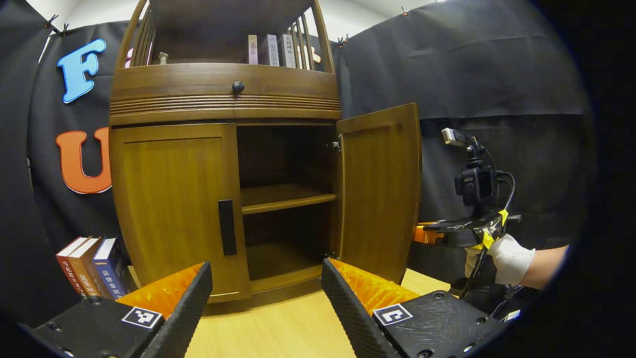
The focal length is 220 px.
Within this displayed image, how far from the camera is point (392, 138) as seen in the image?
425 millimetres

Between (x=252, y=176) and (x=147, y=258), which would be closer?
(x=147, y=258)

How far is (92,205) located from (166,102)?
0.68m

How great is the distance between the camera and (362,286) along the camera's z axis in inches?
4.45

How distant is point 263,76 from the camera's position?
42.9 cm

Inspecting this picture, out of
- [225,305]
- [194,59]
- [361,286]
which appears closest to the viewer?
[361,286]

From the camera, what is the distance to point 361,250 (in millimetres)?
527

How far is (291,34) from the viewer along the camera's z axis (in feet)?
2.19

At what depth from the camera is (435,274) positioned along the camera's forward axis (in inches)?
43.67

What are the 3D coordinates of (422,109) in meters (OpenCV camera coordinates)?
(0.549, -0.379, 0.975)

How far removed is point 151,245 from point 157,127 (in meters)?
0.28

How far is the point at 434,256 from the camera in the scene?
1123 mm

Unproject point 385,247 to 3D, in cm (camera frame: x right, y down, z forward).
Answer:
(16.0, 17.5, 46.3)

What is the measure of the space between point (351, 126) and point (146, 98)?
459mm

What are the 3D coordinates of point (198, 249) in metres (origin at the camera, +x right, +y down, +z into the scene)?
(-0.247, 0.178, 0.398)

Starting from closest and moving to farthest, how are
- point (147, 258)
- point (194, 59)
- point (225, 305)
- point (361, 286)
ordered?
point (361, 286) → point (147, 258) → point (225, 305) → point (194, 59)

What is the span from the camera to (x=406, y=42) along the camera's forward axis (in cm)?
88.8

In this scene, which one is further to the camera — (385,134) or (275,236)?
(275,236)

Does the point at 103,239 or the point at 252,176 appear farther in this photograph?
the point at 252,176

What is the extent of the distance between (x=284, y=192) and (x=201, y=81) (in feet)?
1.37

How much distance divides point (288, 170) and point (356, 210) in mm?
407

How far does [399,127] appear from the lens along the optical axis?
1.328 ft

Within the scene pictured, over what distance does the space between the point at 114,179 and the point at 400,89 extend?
1242 mm
